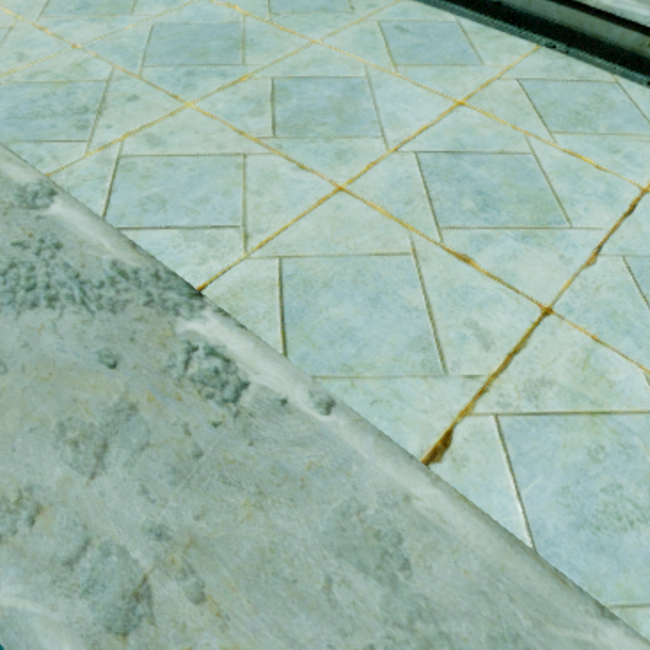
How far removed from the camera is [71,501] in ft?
3.71

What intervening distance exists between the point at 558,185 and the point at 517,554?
64.6 inches

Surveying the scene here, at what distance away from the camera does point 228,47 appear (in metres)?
2.97

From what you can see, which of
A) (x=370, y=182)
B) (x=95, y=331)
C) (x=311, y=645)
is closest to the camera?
(x=311, y=645)

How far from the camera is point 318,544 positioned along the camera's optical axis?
107 cm

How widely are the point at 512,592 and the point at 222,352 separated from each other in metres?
0.78

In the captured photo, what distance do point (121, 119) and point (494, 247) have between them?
1.71 meters

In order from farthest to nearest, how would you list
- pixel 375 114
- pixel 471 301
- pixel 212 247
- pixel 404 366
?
pixel 375 114
pixel 212 247
pixel 471 301
pixel 404 366

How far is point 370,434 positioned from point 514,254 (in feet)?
3.57

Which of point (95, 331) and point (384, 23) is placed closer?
point (95, 331)

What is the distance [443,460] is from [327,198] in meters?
1.12

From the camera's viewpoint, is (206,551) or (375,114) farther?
(375,114)

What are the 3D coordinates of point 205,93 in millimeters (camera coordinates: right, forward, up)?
(-550, 2678, 1083)

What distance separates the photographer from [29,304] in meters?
1.43

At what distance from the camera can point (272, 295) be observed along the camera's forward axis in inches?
73.9

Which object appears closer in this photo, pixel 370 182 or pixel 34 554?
pixel 34 554

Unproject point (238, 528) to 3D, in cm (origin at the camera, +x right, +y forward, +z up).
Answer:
(-16, 109, -38)

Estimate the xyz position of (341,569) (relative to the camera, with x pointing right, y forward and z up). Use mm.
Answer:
(34, 1046, -445)

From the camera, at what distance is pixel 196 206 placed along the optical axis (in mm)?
2158

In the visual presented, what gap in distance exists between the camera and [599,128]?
2471mm

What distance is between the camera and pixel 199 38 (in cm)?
305

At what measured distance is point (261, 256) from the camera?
1986mm

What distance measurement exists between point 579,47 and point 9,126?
2746mm
